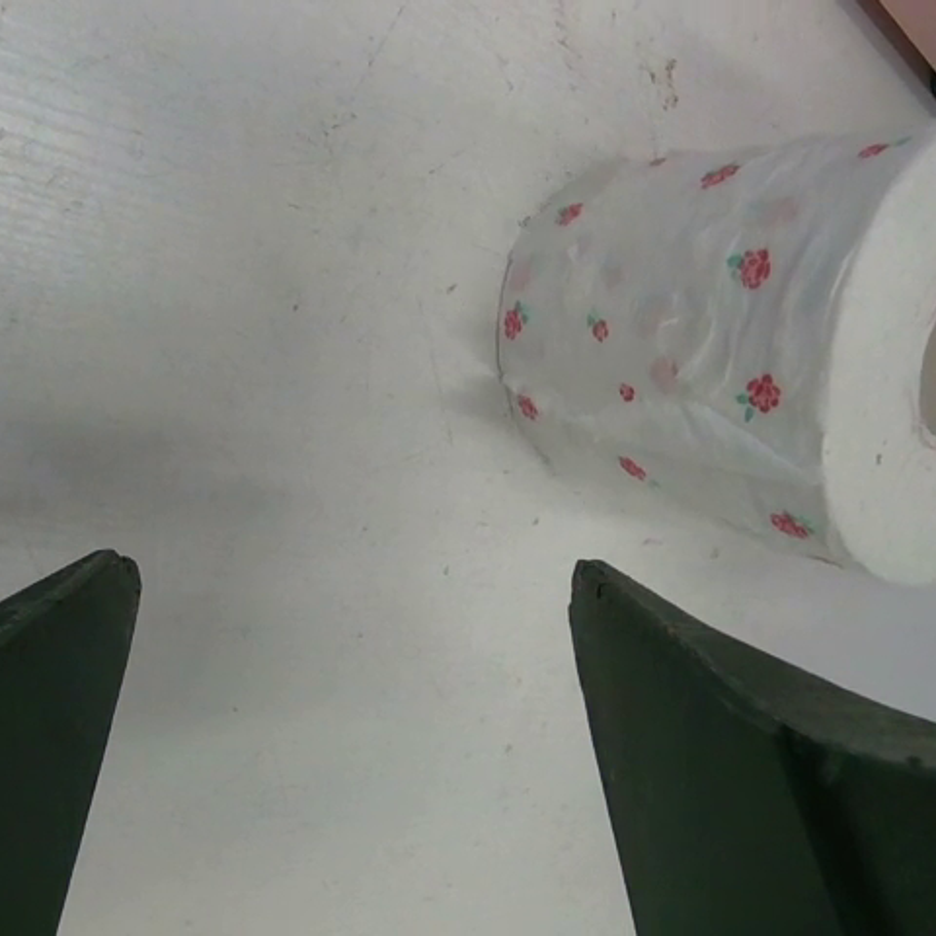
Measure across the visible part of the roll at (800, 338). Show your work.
Actual size: about 9.8 cm
Endpoints: (776, 147), (830, 561)
Apparent size = sqrt((830 - 776)^2 + (561 - 147)^2) = 418 px
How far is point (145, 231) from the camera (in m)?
0.207
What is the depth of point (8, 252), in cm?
19.3
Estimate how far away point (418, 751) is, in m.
0.295
